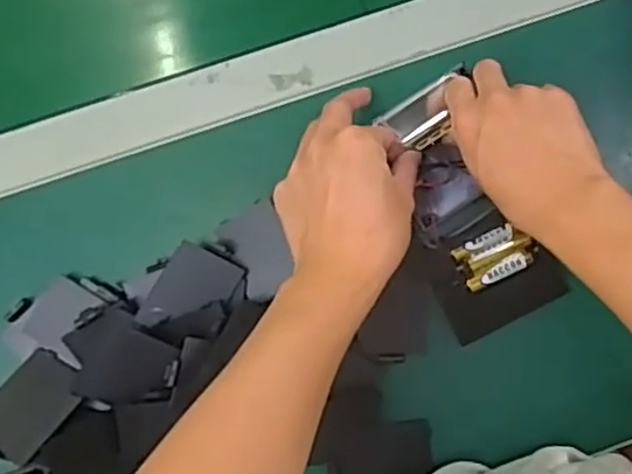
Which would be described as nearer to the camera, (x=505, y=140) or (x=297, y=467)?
(x=297, y=467)

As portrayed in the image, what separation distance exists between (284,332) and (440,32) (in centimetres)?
25.4

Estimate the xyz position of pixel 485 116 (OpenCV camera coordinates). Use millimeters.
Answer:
(100, -72, 428)

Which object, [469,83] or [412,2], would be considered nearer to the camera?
[469,83]

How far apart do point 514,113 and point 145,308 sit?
0.276m

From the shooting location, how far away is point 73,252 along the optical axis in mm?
562

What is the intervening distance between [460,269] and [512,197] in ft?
0.260

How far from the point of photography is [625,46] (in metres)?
0.490

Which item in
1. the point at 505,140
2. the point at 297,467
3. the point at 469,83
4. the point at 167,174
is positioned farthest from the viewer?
the point at 167,174

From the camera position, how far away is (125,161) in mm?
558

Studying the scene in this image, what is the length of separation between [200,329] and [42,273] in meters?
0.120

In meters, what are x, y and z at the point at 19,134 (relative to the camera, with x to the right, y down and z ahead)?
(-0.199, -0.074, 0.569)

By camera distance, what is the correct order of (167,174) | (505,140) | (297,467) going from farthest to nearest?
(167,174), (505,140), (297,467)

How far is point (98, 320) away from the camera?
0.538 meters

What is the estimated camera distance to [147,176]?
559mm

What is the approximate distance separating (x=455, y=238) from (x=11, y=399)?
0.998 ft

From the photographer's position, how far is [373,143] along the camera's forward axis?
42.8cm

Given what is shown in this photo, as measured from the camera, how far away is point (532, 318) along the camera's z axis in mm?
494

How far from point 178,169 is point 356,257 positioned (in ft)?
0.663

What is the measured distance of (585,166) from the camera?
39.6cm

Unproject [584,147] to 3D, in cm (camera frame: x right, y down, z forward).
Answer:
(15.3, -5.1, 40.3)

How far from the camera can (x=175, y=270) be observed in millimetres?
532

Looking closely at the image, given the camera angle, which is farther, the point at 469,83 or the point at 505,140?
the point at 469,83
